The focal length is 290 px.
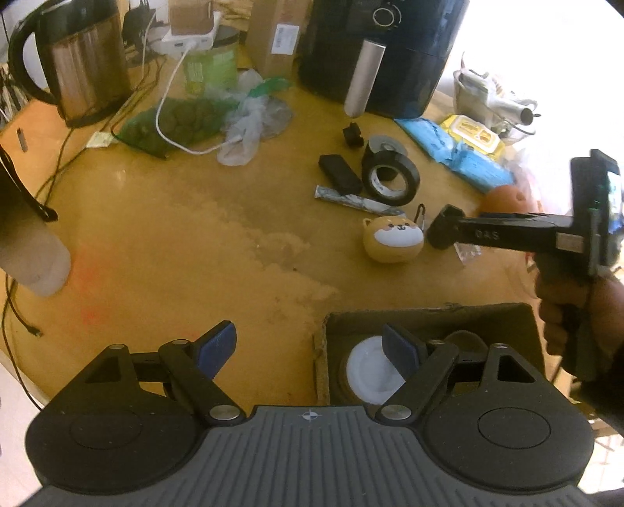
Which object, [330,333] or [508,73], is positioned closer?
[330,333]

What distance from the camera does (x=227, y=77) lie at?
396mm

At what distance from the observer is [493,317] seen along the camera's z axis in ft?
0.871

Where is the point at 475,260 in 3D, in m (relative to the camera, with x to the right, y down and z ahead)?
(0.225, -0.001, 0.351)

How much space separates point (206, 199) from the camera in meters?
0.323

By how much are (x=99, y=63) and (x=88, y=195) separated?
0.834 feet

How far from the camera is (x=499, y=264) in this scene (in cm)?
35.7

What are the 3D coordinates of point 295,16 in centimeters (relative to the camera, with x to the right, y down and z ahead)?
(-2.5, -40.3, 35.1)

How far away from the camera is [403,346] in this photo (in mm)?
118

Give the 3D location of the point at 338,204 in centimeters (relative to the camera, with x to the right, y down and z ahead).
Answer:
(3.4, -7.0, 35.0)

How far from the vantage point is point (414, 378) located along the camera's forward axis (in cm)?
7.7

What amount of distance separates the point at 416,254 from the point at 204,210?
243 millimetres

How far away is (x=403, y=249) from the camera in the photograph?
29.1 centimetres

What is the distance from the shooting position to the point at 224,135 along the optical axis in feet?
1.233

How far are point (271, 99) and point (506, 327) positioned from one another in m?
0.467

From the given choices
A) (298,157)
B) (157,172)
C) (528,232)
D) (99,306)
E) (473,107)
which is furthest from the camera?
(473,107)

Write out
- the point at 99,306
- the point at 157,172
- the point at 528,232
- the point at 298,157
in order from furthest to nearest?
the point at 298,157 > the point at 157,172 > the point at 99,306 > the point at 528,232

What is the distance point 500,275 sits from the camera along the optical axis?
349 millimetres

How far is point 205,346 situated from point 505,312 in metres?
0.292

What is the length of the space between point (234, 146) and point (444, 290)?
32.5 cm

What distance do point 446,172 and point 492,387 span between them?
44.4cm

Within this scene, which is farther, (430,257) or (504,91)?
(504,91)

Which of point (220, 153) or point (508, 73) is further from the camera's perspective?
point (508, 73)
